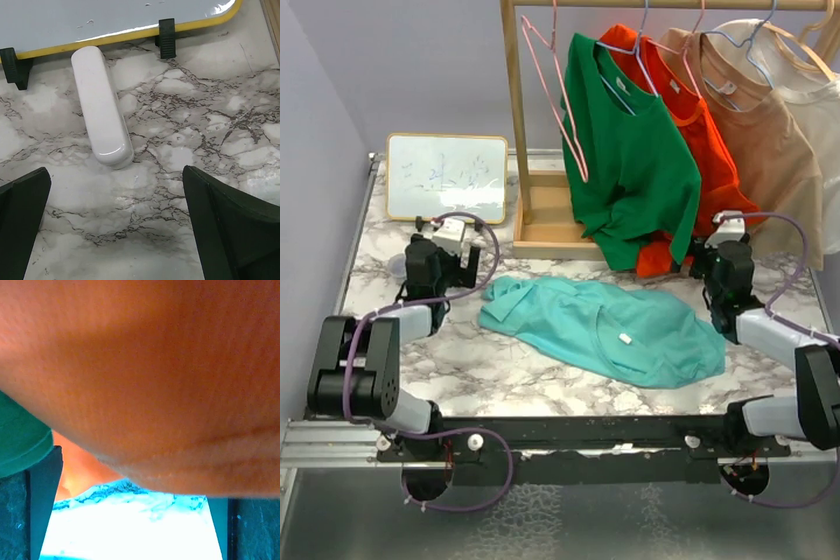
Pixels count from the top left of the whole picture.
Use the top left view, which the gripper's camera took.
Which is closer to the camera if you compare the white oblong block at (102, 106) and point (228, 32)?
Answer:
the white oblong block at (102, 106)
how much deeper in the frame is point (158, 156) than point (7, 266)
A rough figure will do. Don't use digits.
Answer:
one hundred nine millimetres
Nearer to camera: point (203, 255), or point (135, 131)?
Answer:
point (203, 255)
